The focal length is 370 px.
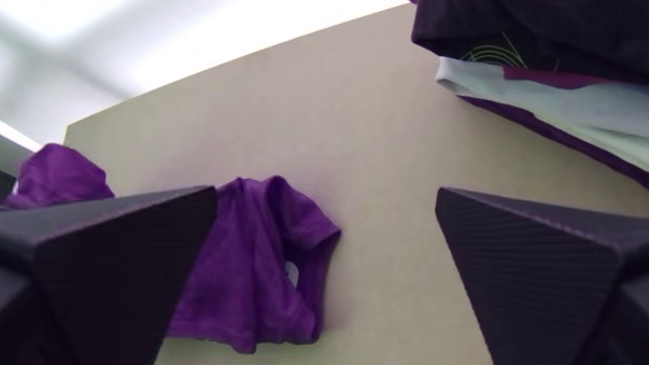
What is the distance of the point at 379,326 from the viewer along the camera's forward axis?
13.01 inches

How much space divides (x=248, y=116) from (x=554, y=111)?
1.185 ft

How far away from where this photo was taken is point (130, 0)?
47.5cm

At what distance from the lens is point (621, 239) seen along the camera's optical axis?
0.044m

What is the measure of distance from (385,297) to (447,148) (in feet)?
0.506

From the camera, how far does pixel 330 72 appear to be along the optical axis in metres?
0.428

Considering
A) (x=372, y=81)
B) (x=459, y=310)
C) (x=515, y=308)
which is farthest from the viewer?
(x=372, y=81)

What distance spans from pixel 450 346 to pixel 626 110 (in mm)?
239

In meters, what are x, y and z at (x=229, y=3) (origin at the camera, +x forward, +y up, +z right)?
(0.507, 0.269, -0.149)

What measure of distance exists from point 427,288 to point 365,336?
75mm

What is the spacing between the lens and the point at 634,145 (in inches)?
7.85

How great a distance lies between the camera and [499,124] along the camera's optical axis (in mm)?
323

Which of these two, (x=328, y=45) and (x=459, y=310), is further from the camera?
(x=328, y=45)

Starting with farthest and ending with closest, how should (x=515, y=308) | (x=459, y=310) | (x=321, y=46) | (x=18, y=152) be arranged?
(x=18, y=152) > (x=321, y=46) > (x=459, y=310) > (x=515, y=308)

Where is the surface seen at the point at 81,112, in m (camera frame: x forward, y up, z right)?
(0.797, 0.147, -0.631)

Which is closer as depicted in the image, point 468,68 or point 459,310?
point 468,68

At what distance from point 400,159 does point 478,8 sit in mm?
181

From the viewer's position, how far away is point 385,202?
14.15 inches

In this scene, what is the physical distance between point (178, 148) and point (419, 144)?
350 mm

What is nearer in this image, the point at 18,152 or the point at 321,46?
the point at 321,46

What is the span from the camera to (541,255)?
6.1cm

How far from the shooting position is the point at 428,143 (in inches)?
13.92

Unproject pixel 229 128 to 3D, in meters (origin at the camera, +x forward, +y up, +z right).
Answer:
(0.478, 0.069, -0.126)
